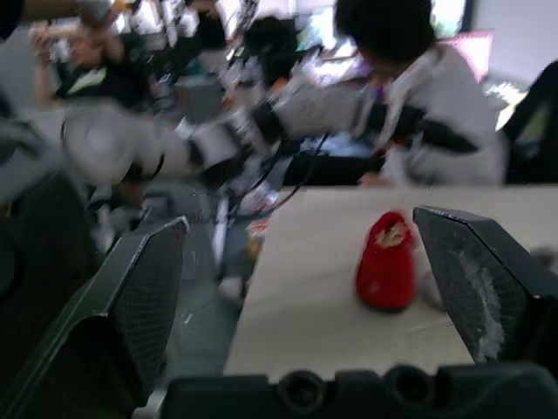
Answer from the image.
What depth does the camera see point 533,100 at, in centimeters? 84 cm
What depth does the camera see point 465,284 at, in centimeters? 8 cm
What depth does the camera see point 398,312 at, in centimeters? 42 cm
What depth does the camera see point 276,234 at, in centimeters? 58 cm
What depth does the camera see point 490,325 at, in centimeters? 7 cm
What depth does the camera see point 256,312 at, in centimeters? 44 cm
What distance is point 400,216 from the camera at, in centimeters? 49 cm
